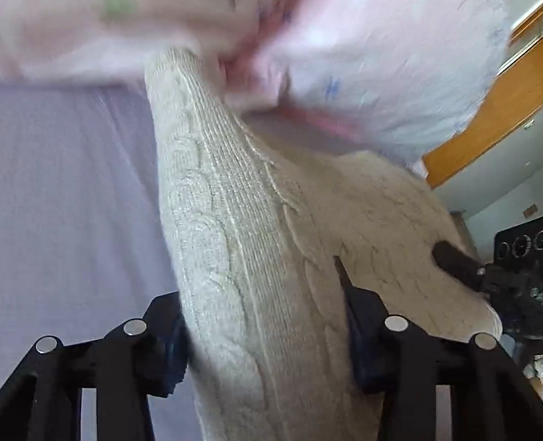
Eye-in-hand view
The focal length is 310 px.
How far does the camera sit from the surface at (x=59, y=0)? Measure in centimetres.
11.8 cm

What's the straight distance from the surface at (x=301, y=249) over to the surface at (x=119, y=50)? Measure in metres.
0.194 m

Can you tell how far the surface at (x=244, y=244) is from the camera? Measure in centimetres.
9.6 cm

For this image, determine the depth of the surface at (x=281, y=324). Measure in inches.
3.3 in

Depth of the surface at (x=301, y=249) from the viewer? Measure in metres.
0.099 m

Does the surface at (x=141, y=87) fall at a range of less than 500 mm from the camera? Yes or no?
Yes

